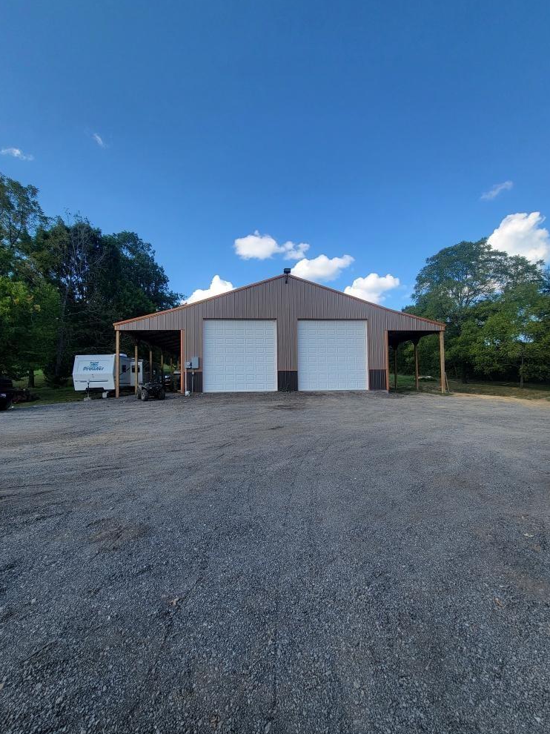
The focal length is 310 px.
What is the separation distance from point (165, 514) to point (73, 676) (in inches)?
59.2

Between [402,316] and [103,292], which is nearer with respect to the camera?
[402,316]

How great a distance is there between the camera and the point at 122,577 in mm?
1945

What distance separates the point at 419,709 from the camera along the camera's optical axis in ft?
3.78

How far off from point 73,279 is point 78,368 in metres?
12.3

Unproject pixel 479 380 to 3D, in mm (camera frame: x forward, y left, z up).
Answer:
(25140, -16491, -1138)

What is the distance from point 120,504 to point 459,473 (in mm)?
3845

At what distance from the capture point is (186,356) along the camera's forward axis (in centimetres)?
1438

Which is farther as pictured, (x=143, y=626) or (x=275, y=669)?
(x=143, y=626)

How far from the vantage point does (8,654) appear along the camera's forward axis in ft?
4.56

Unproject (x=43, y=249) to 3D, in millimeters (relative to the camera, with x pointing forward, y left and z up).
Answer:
(22845, 16975, 8577)

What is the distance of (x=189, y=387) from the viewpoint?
14.3m

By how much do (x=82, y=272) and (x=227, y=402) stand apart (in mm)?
20063

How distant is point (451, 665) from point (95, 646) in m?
1.60

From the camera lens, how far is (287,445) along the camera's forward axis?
5212 mm

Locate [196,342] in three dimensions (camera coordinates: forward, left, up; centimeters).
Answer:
(1451, 369, 111)

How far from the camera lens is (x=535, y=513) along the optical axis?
2.79 meters

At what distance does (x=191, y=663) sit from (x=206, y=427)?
572 cm

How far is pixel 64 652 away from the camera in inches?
55.2

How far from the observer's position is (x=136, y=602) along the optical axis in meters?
1.72

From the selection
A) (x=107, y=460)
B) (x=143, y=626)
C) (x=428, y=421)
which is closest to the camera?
(x=143, y=626)

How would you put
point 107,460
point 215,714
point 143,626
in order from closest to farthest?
point 215,714
point 143,626
point 107,460

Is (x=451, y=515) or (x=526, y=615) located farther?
(x=451, y=515)
